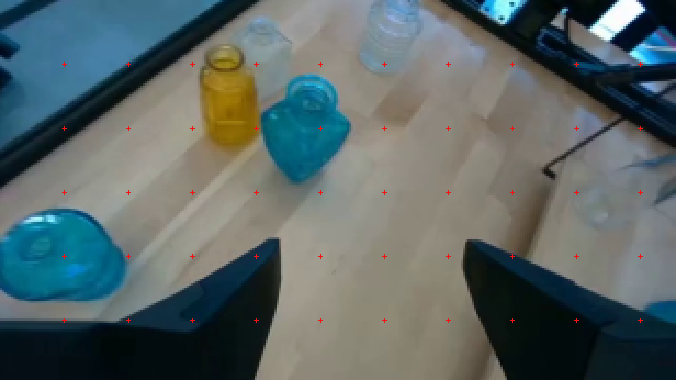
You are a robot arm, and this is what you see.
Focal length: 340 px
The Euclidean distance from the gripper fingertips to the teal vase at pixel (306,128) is 23 centimetres.
